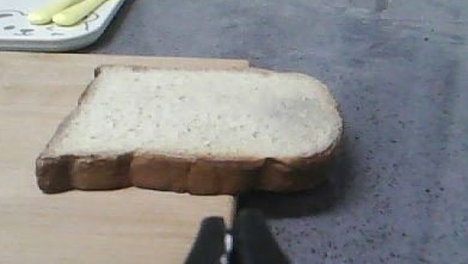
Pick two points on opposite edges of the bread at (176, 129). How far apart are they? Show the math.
True size ~ 13.3 cm
Edge pixels: (58, 129), (341, 131)
Size in the image = sqrt((341 - 58)**2 + (131 - 129)**2) = 283 px
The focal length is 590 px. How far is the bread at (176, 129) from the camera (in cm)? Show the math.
Distance = focal length * true size / size in the image = 590 * 13.3 / 283 = 27.7 cm
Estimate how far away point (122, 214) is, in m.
0.24
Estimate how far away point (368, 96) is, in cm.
39.0
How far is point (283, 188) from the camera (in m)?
0.26
